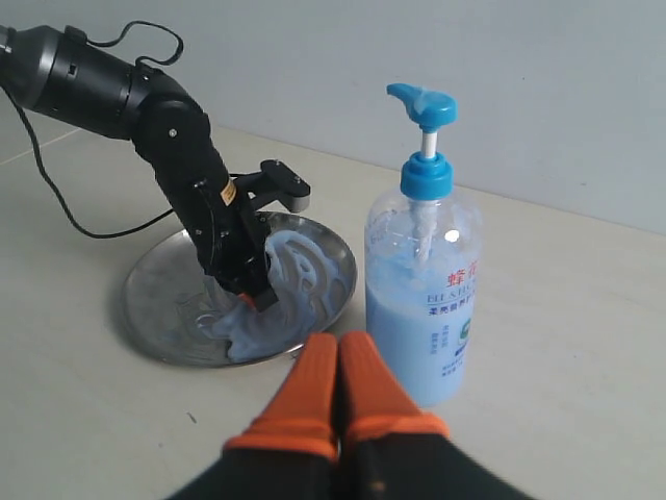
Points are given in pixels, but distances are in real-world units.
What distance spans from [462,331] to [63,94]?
0.344 m

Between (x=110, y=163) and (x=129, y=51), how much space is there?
0.279 metres

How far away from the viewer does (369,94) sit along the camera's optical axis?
2.494 feet

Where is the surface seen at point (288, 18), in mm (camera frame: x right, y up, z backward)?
(-63, 314, -766)

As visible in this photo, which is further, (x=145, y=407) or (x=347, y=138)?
(x=347, y=138)

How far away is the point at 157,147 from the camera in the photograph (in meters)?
0.403

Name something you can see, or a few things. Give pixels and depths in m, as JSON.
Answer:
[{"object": "blue bottle", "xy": [421, 293], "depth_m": 0.373}]

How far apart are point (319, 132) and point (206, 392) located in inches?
19.60

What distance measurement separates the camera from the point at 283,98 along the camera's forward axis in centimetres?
85.7

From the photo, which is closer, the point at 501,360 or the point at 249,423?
the point at 249,423

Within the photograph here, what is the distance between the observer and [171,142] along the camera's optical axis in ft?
1.321

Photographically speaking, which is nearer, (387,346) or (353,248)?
(387,346)

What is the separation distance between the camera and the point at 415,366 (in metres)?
0.417

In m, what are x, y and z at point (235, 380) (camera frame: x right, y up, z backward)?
(-0.090, -0.142, -0.486)

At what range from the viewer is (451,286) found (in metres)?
0.370

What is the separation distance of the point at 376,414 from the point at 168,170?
371 mm

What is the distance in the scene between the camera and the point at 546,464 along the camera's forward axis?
0.404 metres

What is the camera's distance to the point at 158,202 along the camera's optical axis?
758mm
